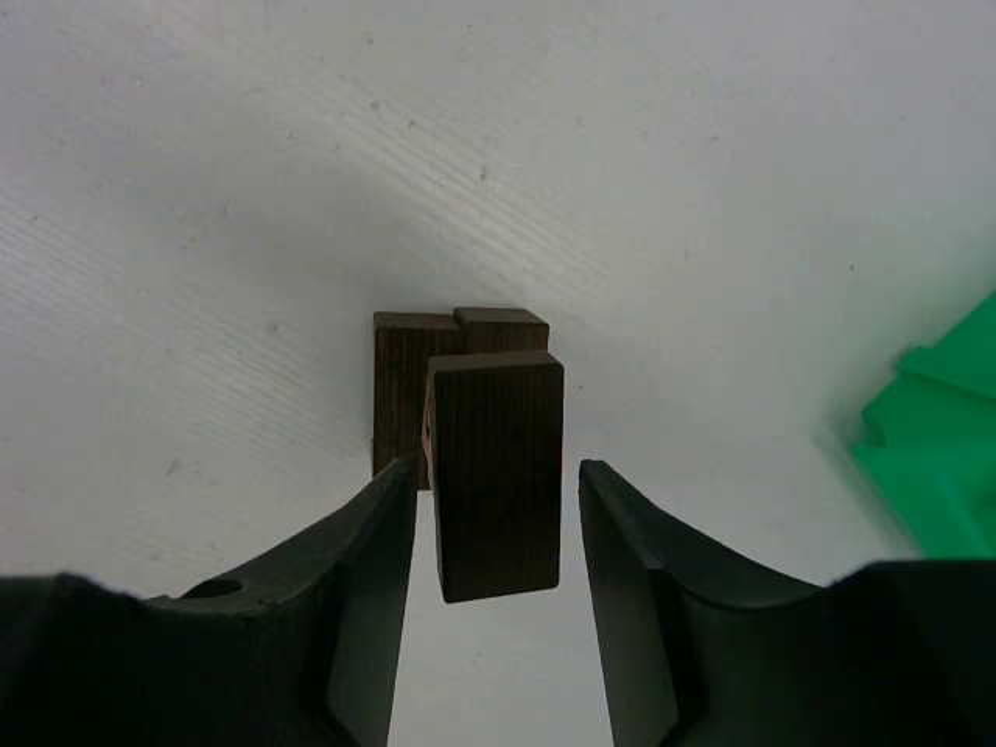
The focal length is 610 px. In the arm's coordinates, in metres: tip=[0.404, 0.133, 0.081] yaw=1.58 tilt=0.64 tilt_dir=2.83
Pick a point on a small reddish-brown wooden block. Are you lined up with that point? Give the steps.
Small reddish-brown wooden block: pixel (492, 330)
Going straight down, the gripper lands at: (504, 456)
Error right in the image ≈ 0.010 m
Error up in the image ≈ 0.018 m
Image right, in the arm's axes = (cos(yaw), sin(yaw)) = (cos(1.58), sin(1.58)) = (-0.009, 1.000)
Image up, in the arm's axes = (-sin(yaw), cos(yaw)) = (-1.000, -0.009)
Move = error right × image right + error up × image up = 0.010 × (-0.009, 1.000) + 0.018 × (-1.000, -0.009) = (-0.018, 0.010) m
New position = tip + move = (0.404, 0.133) + (-0.018, 0.010) = (0.386, 0.143) m
Distance to move = √((-0.018)² + 0.010²) = 0.021 m
Lined up (within 0.02 m)? 0.021 ≥ 0.02, so no
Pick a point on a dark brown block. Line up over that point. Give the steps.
Dark brown block: pixel (495, 405)
Going straight down, the gripper lands at: (504, 456)
Error right in the image ≈ -0.007 m
Error up in the image ≈ 0.020 m
Image right, in the arm's axes = (cos(yaw), sin(yaw)) = (cos(1.58), sin(1.58)) = (-0.009, 1.000)
Image up, in the arm's axes = (-sin(yaw), cos(yaw)) = (-1.000, -0.009)
Move = error right × image right + error up × image up = -0.007 × (-0.009, 1.000) + 0.020 × (-1.000, -0.009) = (-0.020, -0.007) m
New position = tip + move = (0.404, 0.133) + (-0.020, -0.007) = (0.384, 0.126) m
Distance to move = √((-0.020)² + (-0.007)²) = 0.021 m
Already lined up (within 0.02 m)? 0.021 ≥ 0.02, so no
